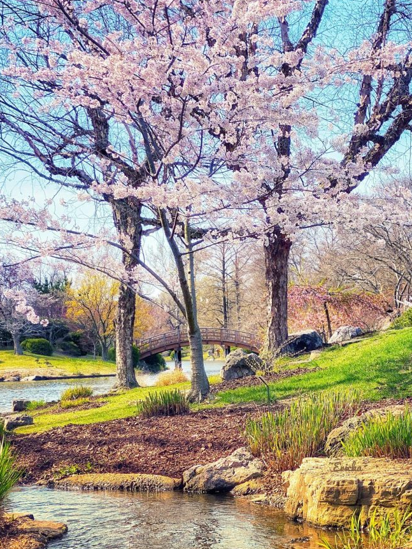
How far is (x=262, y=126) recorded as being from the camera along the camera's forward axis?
38.1 feet

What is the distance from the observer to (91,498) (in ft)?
26.5

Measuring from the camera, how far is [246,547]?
570 centimetres

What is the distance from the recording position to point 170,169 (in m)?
12.3

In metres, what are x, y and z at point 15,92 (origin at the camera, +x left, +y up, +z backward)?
(3.47, 3.30, -11.63)

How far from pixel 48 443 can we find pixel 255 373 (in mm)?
6614

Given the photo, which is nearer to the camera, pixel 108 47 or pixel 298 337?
pixel 108 47

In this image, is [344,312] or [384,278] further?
[384,278]

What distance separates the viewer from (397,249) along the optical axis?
102 ft

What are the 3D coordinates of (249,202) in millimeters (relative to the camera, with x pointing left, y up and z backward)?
(-892, 1436, -12533)

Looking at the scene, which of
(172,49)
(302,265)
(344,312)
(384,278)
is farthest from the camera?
(302,265)

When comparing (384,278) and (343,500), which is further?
(384,278)

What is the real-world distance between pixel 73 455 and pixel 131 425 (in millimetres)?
1849

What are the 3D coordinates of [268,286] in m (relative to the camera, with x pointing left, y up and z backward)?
(-1.86, -0.36, -18.24)

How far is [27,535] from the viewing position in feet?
20.0

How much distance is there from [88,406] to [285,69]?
32.9ft

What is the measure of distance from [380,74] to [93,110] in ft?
21.3

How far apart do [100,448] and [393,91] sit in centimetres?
1078

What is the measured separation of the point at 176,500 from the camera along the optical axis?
7710 mm

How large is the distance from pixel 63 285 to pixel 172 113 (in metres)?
42.9

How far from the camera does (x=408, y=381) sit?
1124 cm

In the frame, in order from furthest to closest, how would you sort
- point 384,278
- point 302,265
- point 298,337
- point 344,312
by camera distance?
point 302,265 > point 384,278 > point 344,312 > point 298,337

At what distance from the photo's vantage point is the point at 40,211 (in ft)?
45.6
